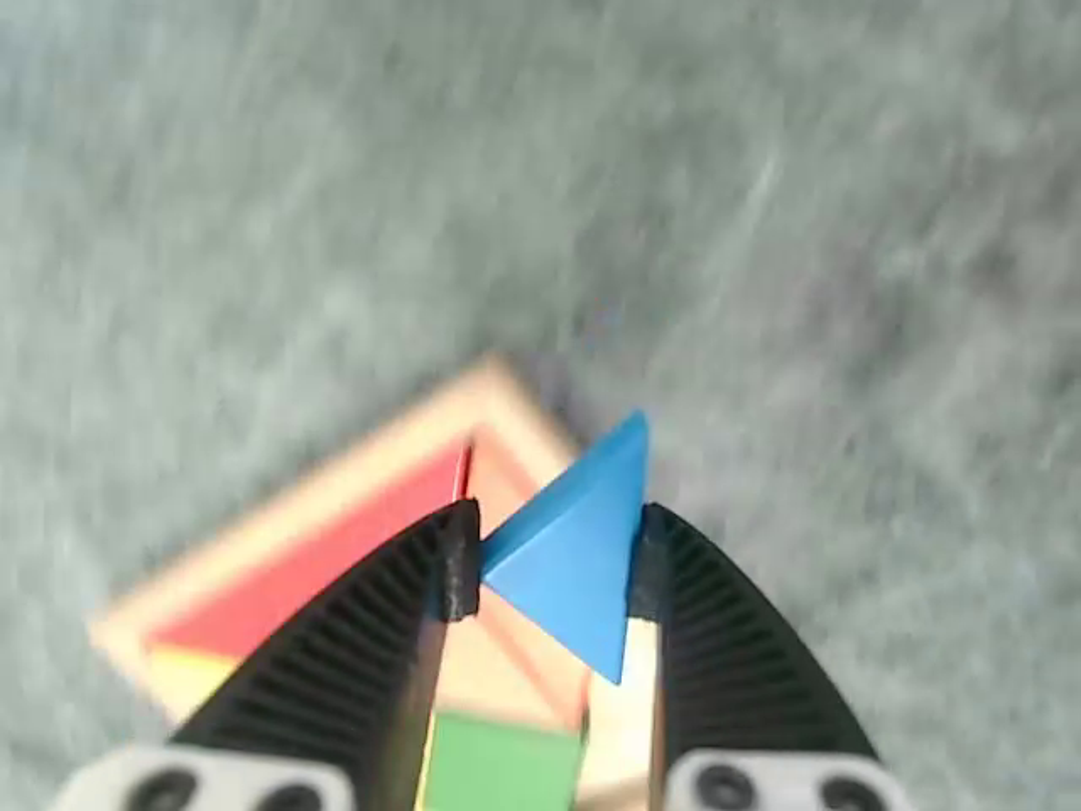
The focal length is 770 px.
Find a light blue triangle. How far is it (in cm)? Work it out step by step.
Pixel: (558, 558)
Opposite edges: (495, 531), (631, 548)
Size in pixels = √((631 - 495)² + (548 - 531)²) = 137 px
Real size ≈ 2.1 cm
Depth = focal length · real size / size in pixels = 770 · 2.1 / 137 = 11.8 cm
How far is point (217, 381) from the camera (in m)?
0.183
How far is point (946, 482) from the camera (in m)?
0.157
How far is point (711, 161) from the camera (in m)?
0.141
